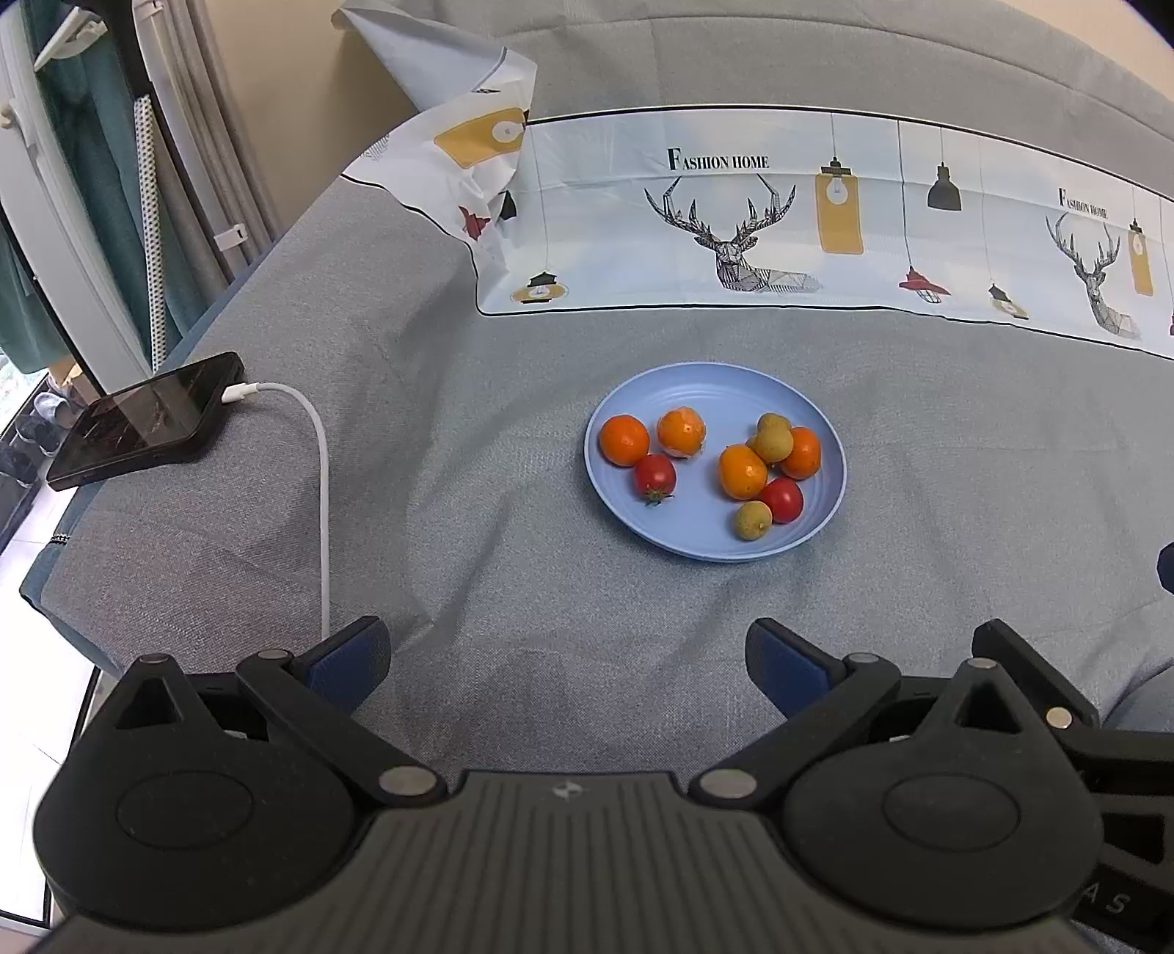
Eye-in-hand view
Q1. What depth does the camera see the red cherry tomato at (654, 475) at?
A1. 37.7 cm

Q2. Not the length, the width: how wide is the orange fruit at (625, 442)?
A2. 3.6 cm

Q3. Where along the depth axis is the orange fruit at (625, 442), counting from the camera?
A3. 39.5 cm

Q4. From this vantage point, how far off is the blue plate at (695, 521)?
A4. 37.4 cm

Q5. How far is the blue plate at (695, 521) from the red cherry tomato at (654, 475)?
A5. 4.3 cm

